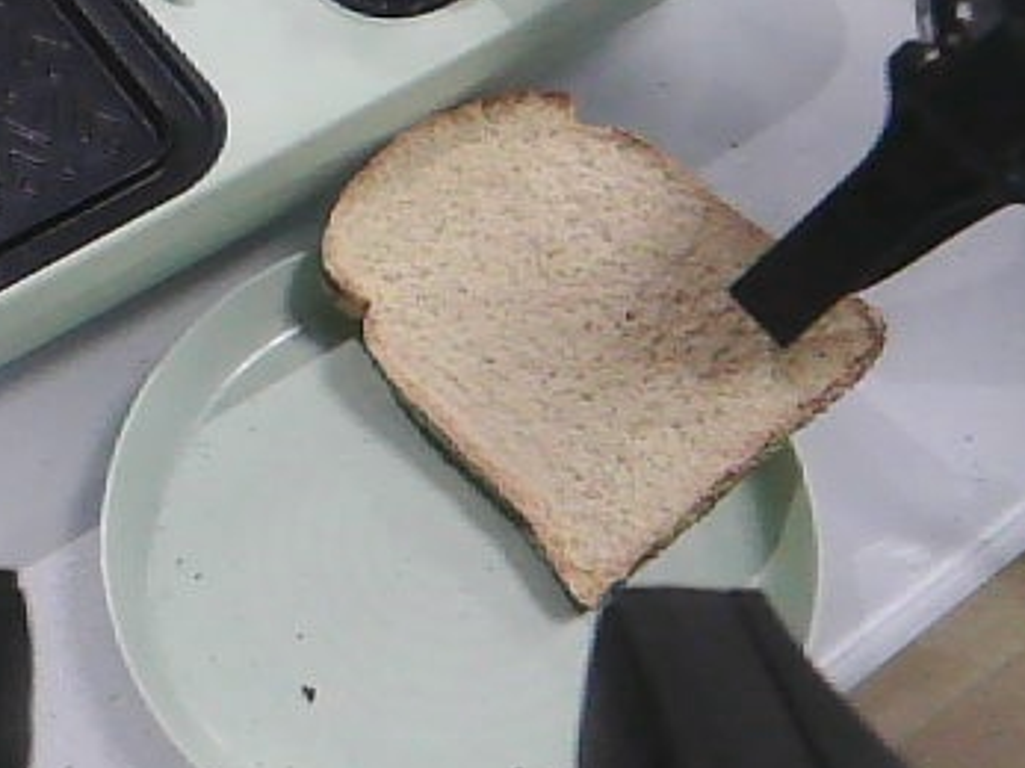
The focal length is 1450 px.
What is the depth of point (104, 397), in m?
0.427
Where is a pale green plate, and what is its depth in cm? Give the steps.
Pixel: (317, 645)
Edge pixels: (185, 752), (498, 509)
Apparent size = √((498 − 185)² + (752 − 509)²) = 396 px
Actual size ≈ 10.9 cm
Depth = focal length × actual size / apparent size = 1450 × 10.9 / 396 = 39.9 cm
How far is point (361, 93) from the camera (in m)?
0.413
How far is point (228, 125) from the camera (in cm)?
40.5
